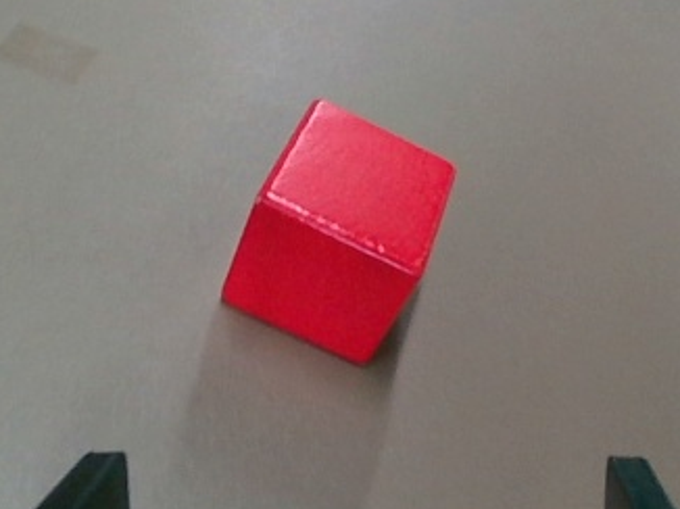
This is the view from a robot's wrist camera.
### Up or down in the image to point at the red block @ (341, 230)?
up

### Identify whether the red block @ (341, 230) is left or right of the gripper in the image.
left

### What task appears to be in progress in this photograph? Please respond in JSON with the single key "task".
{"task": "positioning a gripper over a red block, possibly to pick it up"}

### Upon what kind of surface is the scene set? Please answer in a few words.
A plain, flat grey surface

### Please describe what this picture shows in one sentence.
The picture shows a single red block resting on a plain grey surface, with the dark tips of a gripper visible at the lower left and lower right edges.

